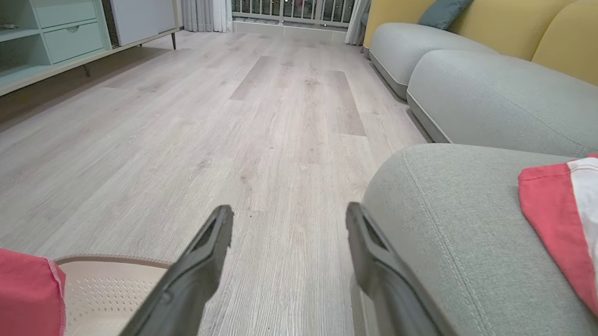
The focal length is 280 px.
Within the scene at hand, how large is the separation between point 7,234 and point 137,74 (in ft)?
4.916

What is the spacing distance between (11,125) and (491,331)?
5.692 feet

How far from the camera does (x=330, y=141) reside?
131.2 cm

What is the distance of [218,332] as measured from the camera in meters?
0.558

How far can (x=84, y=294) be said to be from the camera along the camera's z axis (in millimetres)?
505

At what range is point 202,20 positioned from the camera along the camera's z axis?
3.383 meters

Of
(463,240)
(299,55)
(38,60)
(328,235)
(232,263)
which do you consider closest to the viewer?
(463,240)

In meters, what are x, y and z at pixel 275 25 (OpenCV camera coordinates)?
(-0.306, -1.900, 3.793)

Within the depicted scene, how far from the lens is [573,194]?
30.7 centimetres

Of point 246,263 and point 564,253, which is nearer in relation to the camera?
point 564,253

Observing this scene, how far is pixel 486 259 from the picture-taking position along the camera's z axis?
0.977 ft

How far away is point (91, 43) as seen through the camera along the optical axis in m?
1.501

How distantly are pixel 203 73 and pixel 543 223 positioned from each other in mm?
2120

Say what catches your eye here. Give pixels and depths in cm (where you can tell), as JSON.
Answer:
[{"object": "seat", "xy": [454, 236], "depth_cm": 33.4}, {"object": "pale green low cabinet", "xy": [5, 45]}]

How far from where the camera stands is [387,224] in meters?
0.441

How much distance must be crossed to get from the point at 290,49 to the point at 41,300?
10.246 feet

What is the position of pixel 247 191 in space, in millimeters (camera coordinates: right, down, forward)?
(-169, 80, 943)

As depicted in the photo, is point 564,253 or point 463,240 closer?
point 564,253
